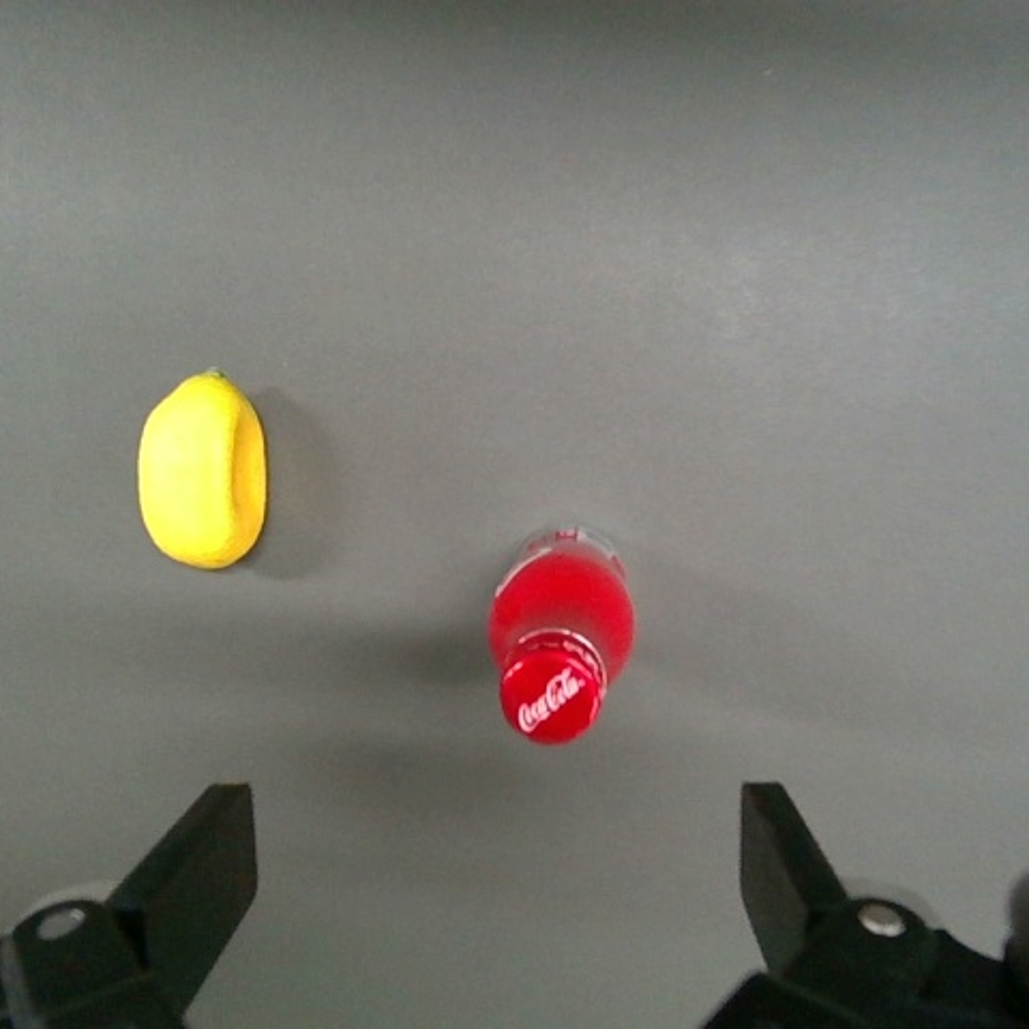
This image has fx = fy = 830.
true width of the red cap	25 millimeters
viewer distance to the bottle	227 millimeters
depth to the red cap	208 millimeters
